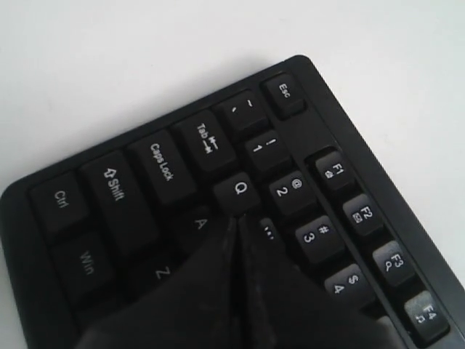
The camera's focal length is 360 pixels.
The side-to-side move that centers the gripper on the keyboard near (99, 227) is 0.05 metres to the left.
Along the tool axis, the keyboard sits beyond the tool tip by 0.01 metres.
